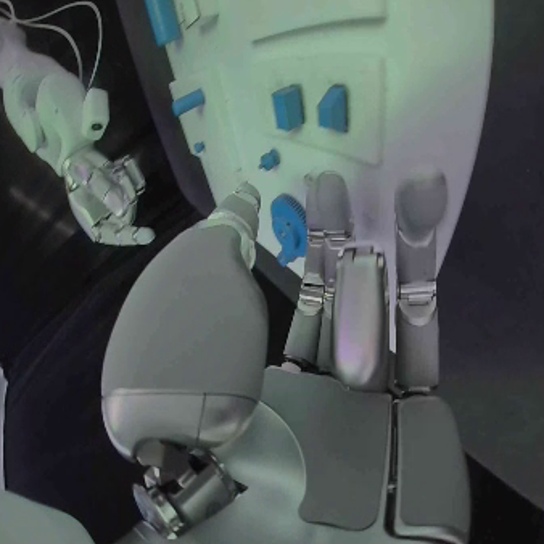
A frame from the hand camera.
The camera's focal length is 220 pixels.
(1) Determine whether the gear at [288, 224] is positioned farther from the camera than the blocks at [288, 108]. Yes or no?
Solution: yes
